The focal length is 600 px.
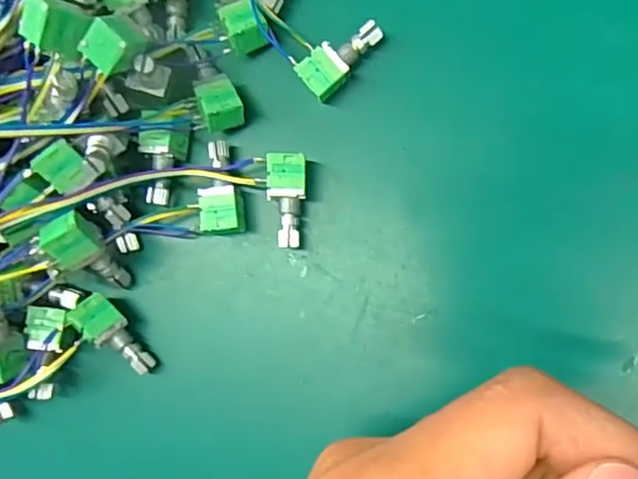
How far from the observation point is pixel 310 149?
19.9 centimetres

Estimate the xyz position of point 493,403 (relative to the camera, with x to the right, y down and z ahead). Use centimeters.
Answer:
(3.7, 3.5, 11.8)

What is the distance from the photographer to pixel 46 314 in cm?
20.0

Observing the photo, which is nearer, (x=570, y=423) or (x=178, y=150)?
(x=570, y=423)

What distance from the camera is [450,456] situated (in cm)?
11.2

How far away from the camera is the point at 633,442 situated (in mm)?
114

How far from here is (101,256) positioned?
0.631 feet

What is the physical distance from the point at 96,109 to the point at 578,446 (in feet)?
0.54

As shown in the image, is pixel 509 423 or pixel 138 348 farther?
pixel 138 348

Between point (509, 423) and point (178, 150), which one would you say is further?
point (178, 150)

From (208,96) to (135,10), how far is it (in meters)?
0.03

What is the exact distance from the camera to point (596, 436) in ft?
0.37

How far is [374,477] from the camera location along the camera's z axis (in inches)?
4.46

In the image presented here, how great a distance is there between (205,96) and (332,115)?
3.9 cm

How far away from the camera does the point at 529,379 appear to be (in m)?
0.12

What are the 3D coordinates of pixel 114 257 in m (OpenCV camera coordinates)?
(-0.062, 0.007, 0.199)

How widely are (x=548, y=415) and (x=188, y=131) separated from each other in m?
0.14

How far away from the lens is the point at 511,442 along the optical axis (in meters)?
0.11

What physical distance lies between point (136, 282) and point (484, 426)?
0.13 m

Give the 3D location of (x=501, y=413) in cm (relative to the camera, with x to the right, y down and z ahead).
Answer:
(3.8, 3.6, 11.6)
